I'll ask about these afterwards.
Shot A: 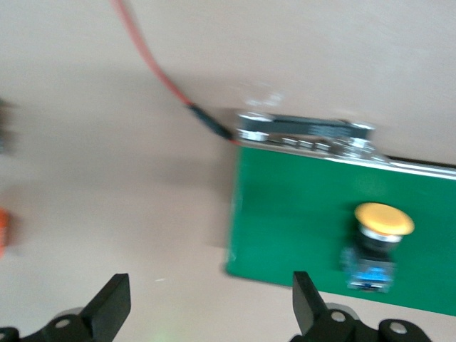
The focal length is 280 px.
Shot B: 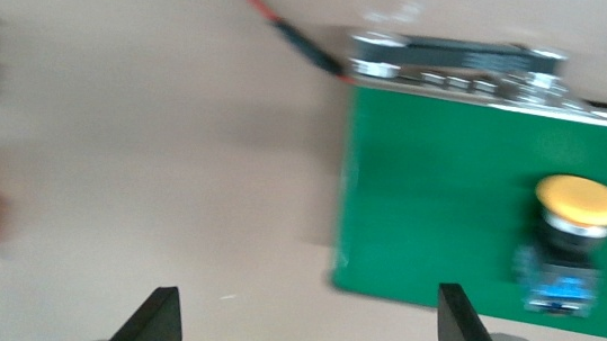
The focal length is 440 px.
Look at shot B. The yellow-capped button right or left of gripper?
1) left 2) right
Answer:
2
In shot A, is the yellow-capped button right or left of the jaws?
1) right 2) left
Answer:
1
